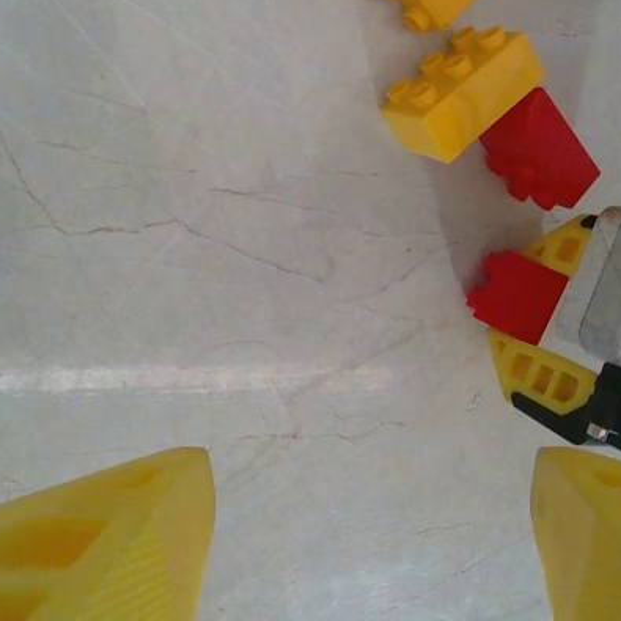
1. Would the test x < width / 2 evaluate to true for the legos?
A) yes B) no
B
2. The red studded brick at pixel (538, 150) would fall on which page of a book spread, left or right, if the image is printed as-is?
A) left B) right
B
